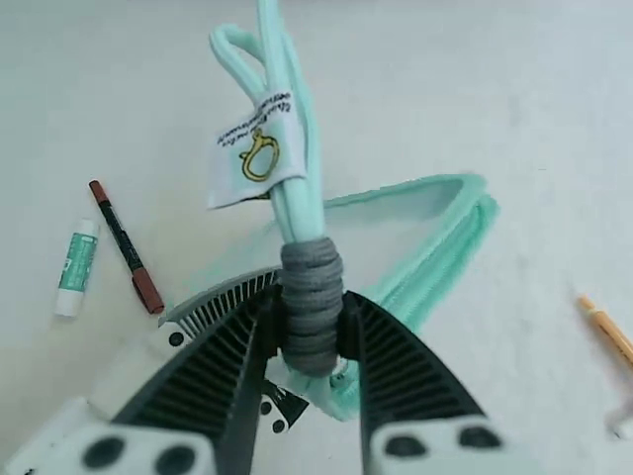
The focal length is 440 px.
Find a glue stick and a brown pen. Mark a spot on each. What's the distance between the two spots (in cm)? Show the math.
Glue stick: at (75, 265), depth ≈ 35.4 cm
Brown pen: at (124, 242), depth ≈ 36.2 cm
Gap across the image ≈ 3.9 cm
Depth gap = 36.2 - 35.4 = 0.8 cm
Distance = sqrt(gap across the image^2 + depth gap^2) = sqrt(3.9^2 + 0.8^2) = 4.0 cm
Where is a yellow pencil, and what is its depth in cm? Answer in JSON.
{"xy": [605, 335], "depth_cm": 31.0}
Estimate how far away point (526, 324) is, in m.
0.318
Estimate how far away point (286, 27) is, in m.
0.400
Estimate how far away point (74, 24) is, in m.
0.435
